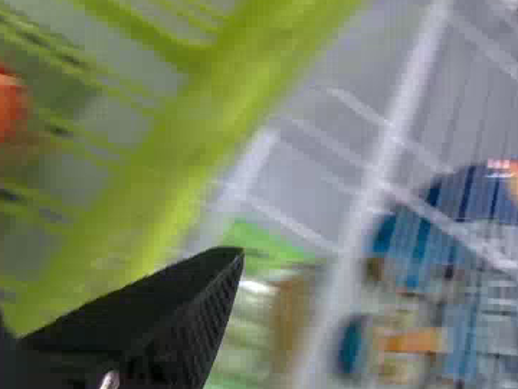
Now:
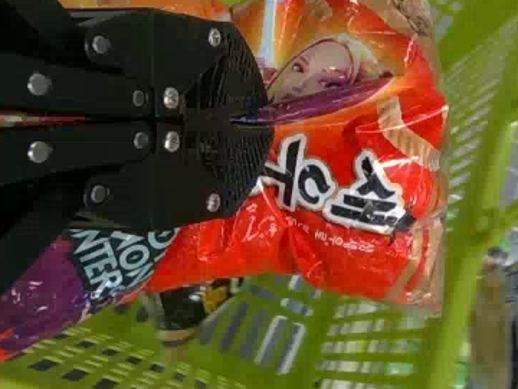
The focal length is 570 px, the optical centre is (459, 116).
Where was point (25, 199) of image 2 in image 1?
on the gripper
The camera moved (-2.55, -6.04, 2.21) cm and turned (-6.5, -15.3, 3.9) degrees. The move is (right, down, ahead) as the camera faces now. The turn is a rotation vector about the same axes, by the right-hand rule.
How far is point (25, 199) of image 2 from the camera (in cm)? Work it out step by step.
Match in image 1: it moves with the camera, so can't triangulate
Depth ~ 9.7 cm
